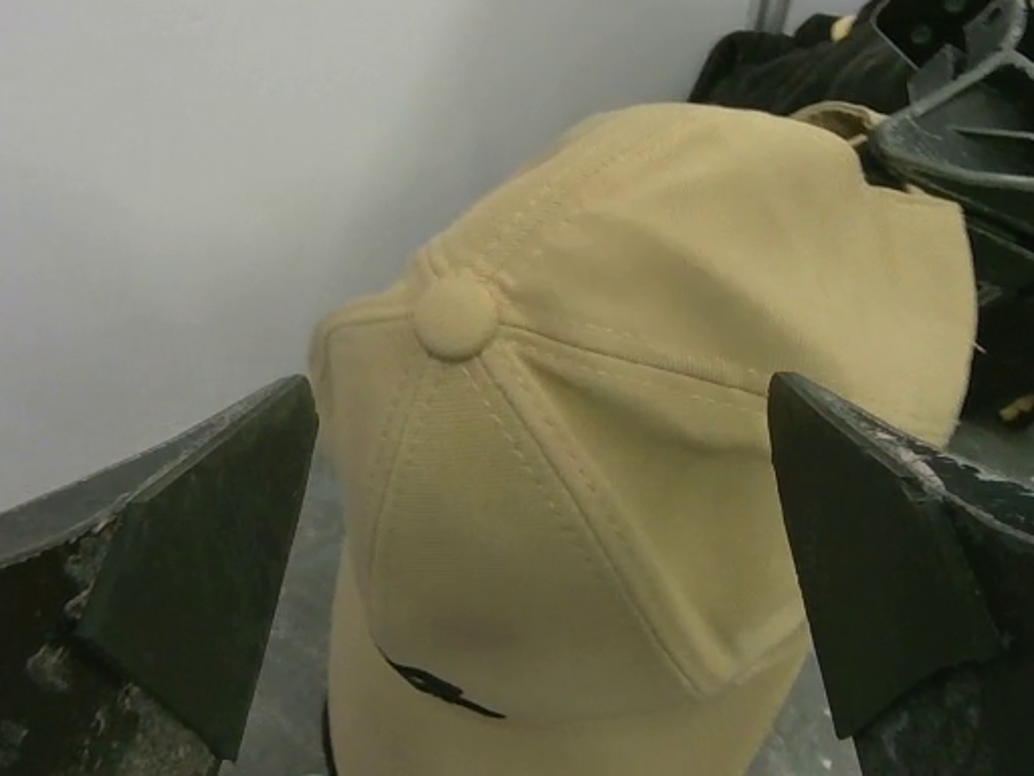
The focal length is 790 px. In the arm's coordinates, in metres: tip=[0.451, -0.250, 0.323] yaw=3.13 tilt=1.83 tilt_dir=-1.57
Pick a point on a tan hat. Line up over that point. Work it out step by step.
Tan hat: at (570, 603)
Where the gripper would land: (535, 446)
Gap right in the image ≈ 0.008 m
Gap up in the image ≈ -0.011 m
Image right, in the arm's axes = (cos(yaw), sin(yaw)) = (cos(3.13), sin(3.13)) = (-1.000, 0.012)
Image up, in the arm's axes = (-sin(yaw), cos(yaw)) = (-0.012, -1.000)
Move = gap right × image right + gap up × image up = 0.008 × (-1.000, 0.012) + (-0.011) × (-0.012, -1.000) = (-0.008, 0.011) m
New position = tip + move = (0.451, -0.250) + (-0.008, 0.011) = (0.443, -0.239) m
Length of the move = √((-0.008)² + 0.011²) = 0.014 m
Lined up before the move (within 0.02 m)? 0.014 < 0.02, so yes
